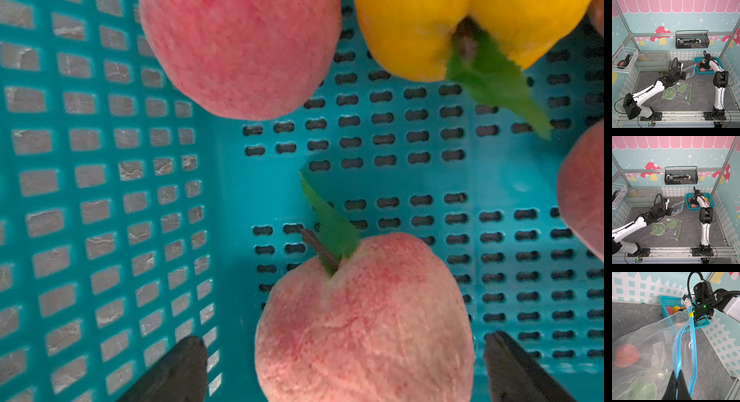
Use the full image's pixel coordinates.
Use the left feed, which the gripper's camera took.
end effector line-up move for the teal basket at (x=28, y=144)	86 mm to the left, 54 mm up
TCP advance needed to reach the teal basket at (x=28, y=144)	21 mm
